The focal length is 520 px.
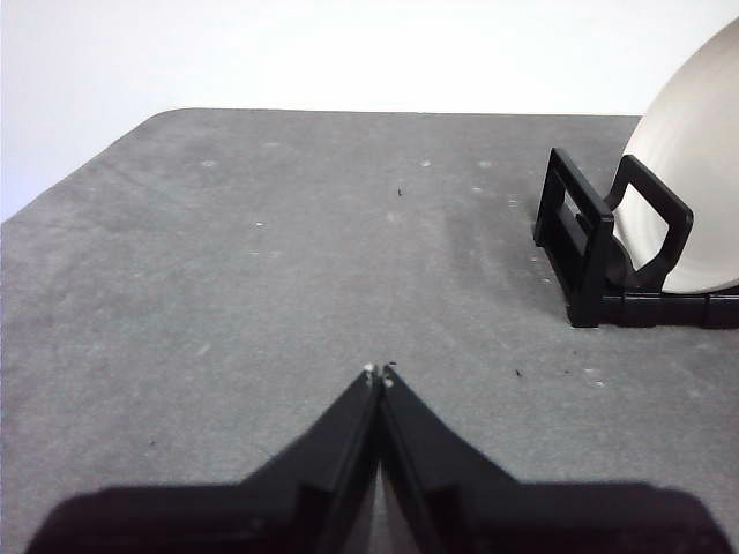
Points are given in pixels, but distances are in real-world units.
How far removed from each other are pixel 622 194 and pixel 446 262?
0.138 m

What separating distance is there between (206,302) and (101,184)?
0.255m

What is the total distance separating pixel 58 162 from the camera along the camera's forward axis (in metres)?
0.806

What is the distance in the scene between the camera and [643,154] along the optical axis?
0.404 m

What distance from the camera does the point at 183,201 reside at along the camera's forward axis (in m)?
0.490

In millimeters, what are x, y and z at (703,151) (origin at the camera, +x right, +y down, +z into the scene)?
(233, -91, 378)

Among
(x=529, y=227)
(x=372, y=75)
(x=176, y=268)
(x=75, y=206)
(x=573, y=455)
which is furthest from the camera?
(x=372, y=75)

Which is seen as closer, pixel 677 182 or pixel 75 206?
pixel 677 182

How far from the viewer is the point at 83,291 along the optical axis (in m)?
0.367

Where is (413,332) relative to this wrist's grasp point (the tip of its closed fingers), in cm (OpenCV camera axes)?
(2.3, 0.8, 19.9)

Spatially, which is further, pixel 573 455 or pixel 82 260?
pixel 82 260

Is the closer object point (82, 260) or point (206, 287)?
point (206, 287)

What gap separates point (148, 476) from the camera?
0.801 ft

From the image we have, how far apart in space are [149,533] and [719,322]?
0.369 m

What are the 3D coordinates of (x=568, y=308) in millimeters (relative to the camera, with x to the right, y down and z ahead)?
(125, 20, 347)

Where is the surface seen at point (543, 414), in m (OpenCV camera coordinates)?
(0.087, 0.072, 0.277)

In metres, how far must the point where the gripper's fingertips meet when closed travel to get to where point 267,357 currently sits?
0.192

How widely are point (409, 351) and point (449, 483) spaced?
24.1 centimetres

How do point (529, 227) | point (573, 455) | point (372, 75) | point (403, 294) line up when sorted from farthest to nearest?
point (372, 75)
point (529, 227)
point (403, 294)
point (573, 455)

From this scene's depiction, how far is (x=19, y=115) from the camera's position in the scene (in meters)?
0.775

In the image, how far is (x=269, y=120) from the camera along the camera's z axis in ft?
2.307

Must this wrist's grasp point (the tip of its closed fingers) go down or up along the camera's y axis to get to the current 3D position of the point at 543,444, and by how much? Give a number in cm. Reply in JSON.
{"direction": "down", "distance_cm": 5.6}

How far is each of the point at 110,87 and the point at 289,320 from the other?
597mm

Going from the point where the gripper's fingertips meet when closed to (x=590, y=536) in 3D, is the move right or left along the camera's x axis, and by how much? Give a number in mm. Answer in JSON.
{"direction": "right", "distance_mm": 21}

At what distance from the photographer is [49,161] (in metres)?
0.806

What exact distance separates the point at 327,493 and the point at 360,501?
0.101 ft

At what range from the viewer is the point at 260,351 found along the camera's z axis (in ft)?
1.038
